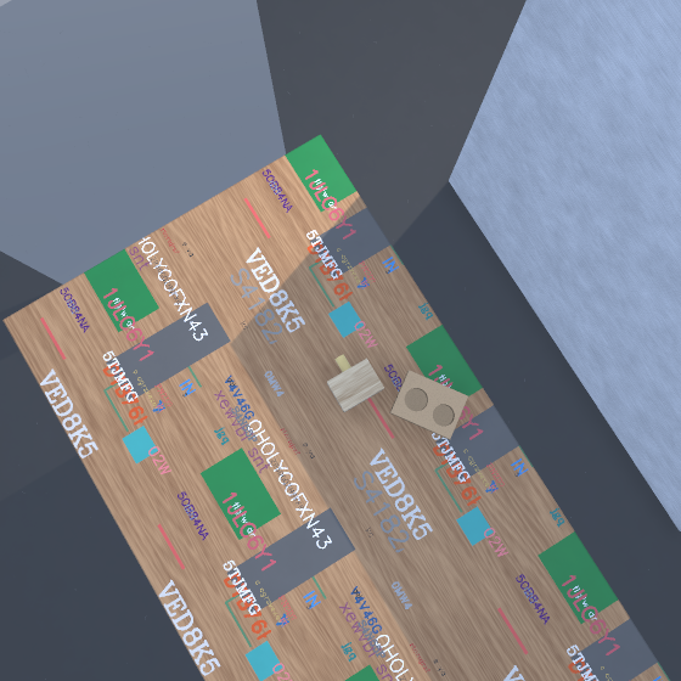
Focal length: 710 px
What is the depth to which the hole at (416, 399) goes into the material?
1.3 cm.
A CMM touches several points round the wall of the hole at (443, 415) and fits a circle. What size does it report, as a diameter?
3.0 cm.
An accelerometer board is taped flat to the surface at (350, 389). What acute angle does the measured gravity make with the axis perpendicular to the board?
0 degrees.
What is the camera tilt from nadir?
7 degrees.
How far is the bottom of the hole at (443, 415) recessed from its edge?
1.3 cm.
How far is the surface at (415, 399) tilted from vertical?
90 degrees.
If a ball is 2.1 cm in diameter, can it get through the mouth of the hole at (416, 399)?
Yes.
